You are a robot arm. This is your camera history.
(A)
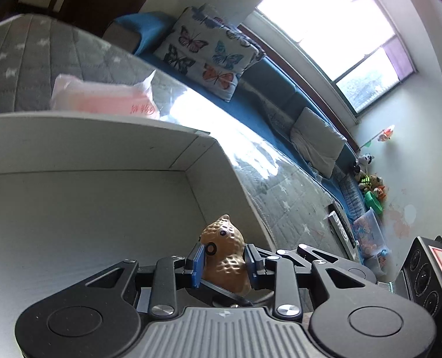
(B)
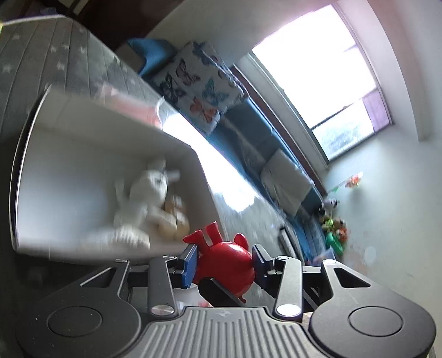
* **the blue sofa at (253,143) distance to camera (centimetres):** 201
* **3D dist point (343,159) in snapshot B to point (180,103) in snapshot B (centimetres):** 244
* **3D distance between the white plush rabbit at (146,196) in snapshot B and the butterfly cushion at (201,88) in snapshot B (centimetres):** 141
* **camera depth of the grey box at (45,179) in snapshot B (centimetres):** 19
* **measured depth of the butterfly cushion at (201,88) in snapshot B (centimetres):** 150
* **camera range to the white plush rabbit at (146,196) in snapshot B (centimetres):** 26
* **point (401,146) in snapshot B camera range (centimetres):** 210
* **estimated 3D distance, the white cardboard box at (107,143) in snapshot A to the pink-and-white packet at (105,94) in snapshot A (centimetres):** 5
